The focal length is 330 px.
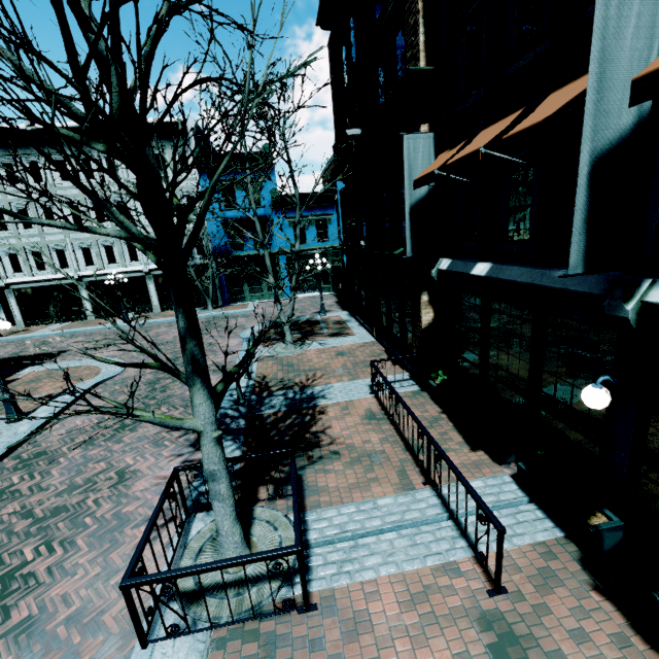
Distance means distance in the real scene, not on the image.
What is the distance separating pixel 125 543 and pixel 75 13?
280 inches

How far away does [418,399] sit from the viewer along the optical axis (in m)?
9.23

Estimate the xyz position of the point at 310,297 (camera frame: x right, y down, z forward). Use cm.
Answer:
(-161, -275, 2789)

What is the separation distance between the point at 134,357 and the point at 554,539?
55.3ft

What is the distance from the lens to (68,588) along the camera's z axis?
493cm

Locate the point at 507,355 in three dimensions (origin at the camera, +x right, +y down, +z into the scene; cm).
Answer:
(373, 55, 692)

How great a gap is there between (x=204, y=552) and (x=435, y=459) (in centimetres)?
401

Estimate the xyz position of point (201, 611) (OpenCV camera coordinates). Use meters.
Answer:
(-1.68, 3.68, 4.31)

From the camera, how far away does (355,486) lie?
6.24 metres

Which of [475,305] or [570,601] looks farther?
[475,305]

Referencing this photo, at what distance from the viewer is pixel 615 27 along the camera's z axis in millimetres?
3209

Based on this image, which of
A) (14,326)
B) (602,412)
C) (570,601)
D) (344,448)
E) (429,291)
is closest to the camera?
(570,601)

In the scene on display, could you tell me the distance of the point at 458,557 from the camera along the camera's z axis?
4699 millimetres

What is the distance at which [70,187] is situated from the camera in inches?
928

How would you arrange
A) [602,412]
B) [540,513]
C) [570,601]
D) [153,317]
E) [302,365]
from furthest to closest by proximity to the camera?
1. [153,317]
2. [302,365]
3. [540,513]
4. [602,412]
5. [570,601]

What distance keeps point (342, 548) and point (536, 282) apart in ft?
17.0

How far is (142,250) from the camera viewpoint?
165 inches

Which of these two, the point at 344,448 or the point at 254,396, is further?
the point at 254,396

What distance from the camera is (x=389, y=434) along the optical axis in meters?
7.76

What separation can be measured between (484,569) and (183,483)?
5729mm

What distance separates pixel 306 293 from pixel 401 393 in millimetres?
19791

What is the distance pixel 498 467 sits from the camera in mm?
6367

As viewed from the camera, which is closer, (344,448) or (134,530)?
(134,530)
